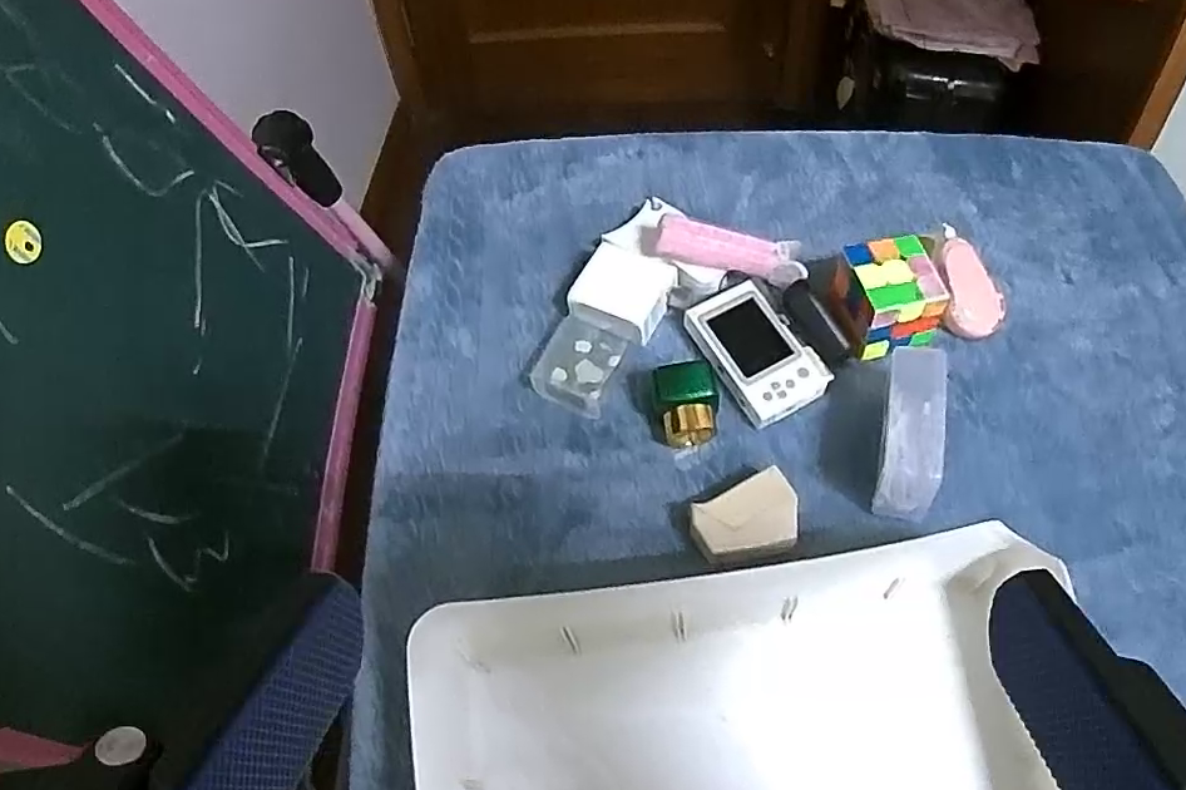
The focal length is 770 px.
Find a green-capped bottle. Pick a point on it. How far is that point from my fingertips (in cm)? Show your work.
Where the fingertips would meet: pixel (666, 561), depth: about 13.1 cm
Green-capped bottle: pixel (686, 403), depth: about 44.8 cm
Forward = object depth - fingertip depth = 44.8 - 13.1 = 31.7 cm
Right of the fingertips: about 1.1 cm
Down from the fingertips: about -1.0 cm
Total distance = sqrt(forward^2 + right^2 + down^2) = sqrt(31.7^2 + 1.1^2 + (-1.0)^2) = 31.7 cm
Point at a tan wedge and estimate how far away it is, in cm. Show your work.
Pixel: (744, 516)
Opposite edges: (695, 548), (798, 501)
Span in the image = sqrt((798 - 695)^2 + (548 - 501)^2) = 113 px
Actual span: about 6.3 cm
Depth = focal length * actual span / span in the image = 770 * 6.3 / 113 = 42.9 cm
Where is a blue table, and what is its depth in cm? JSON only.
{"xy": [1103, 426], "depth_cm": 46.4}
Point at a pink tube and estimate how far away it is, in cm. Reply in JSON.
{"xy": [724, 247], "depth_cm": 50.4}
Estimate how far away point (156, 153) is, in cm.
47.1
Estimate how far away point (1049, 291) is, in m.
0.53
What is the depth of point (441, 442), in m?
0.47
